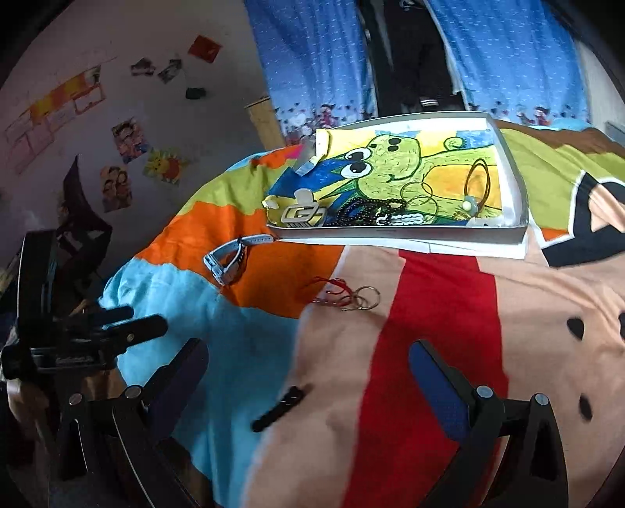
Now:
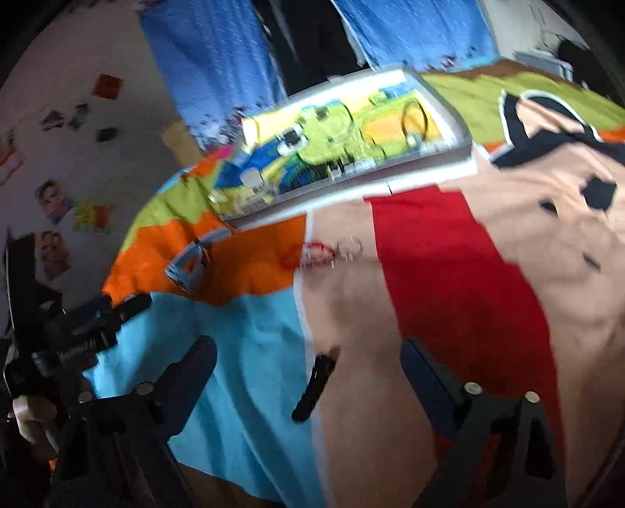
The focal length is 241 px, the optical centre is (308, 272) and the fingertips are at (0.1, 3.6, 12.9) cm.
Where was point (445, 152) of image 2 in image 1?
[496, 229]
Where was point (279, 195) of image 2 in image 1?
[324, 220]
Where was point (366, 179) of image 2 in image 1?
[410, 232]
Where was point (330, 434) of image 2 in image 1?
[268, 453]
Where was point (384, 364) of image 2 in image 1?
[339, 416]
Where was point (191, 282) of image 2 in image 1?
[221, 275]
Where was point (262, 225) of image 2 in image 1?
[301, 242]
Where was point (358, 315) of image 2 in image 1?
[341, 365]
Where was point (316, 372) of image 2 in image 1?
[285, 399]
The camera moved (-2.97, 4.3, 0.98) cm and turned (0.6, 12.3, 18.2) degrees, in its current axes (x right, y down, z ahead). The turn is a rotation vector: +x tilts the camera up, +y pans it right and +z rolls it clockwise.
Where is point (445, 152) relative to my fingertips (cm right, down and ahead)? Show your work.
Same point in image 1: (496, 229)
Lens distortion: too large to triangulate
Estimated depth: about 21.6 cm
Right of the camera: about 15.6 cm
Down from the camera: about -13.5 cm
From the fingertips = (right, down, depth) - fingertips = (15.6, -13.5, 21.6) - (0.1, 3.6, 12.9) = (15.5, -17.1, 8.7) cm
Between the fingers? no
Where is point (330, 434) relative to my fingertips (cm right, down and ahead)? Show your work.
Same point in image 1: (268, 453)
Lens distortion: large, but it has little effect on this depth
Corrected for the turn = (268, 453) rotated by (-0.6, -12.3, -18.2) degrees = (276, 475)
Shift in x = 276 - 330 = -54 px
Pixels from centre = 276 - 308 = -32 px
Depth = (focal length * move right - pixels from centre * move ahead) / shift = (241 * (-2.97) - (-32) * 0.98) / (-54) = (-715.77 - (-31.36)) / (-54) = -684.41 / (-54) = 12.7 cm
Right of the camera: about 1.4 cm
Down from the camera: about 10.3 cm
From the fingertips = (right, down, depth) - fingertips = (1.4, 10.3, 12.7) - (0.1, 3.6, 12.9) = (1.3, 6.7, -0.2) cm
Between the fingers? no
